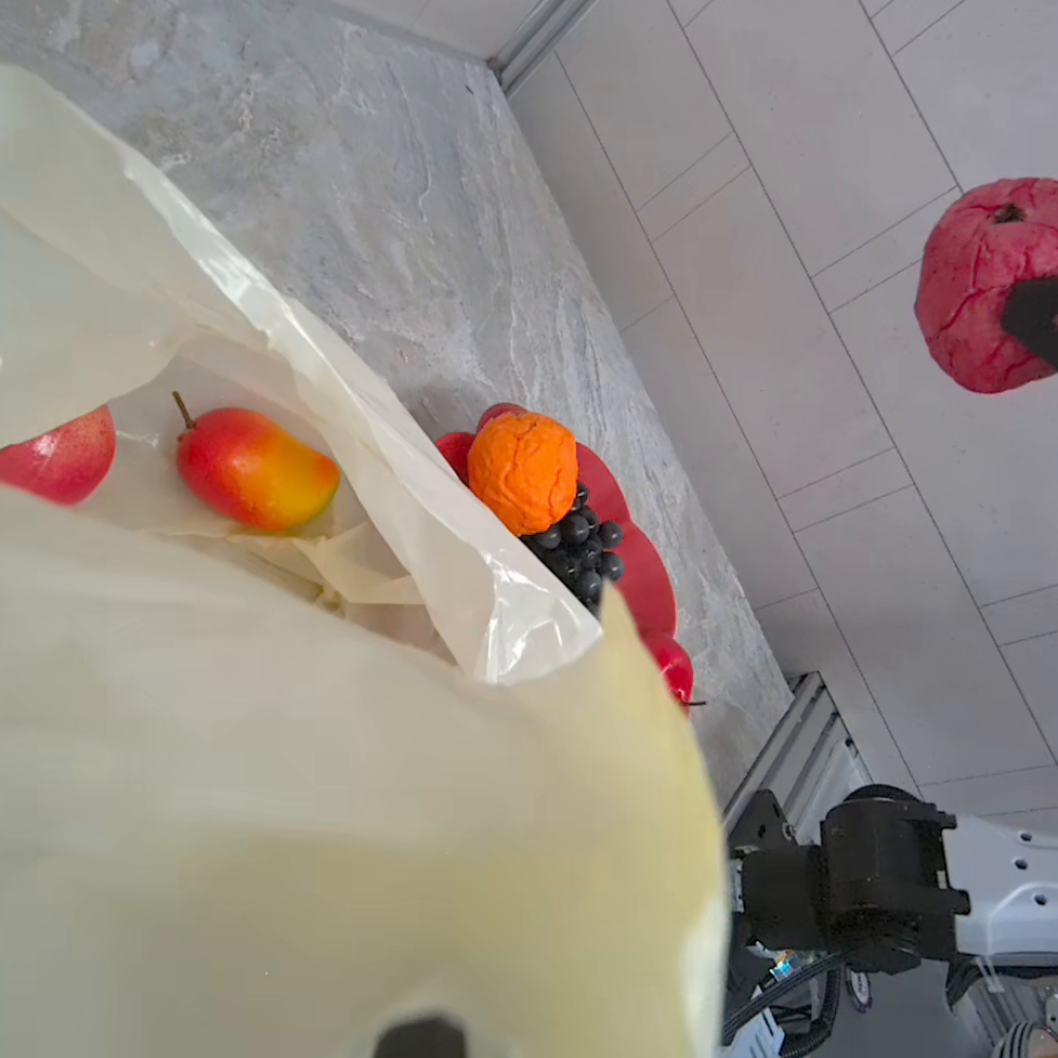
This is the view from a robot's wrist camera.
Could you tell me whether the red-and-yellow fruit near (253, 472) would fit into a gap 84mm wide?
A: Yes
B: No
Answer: A: Yes
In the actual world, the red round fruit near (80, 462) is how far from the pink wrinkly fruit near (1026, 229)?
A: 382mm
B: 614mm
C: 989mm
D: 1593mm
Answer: A: 382mm
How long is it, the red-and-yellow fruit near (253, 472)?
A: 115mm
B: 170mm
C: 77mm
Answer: C: 77mm
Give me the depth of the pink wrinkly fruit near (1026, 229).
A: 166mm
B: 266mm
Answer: B: 266mm
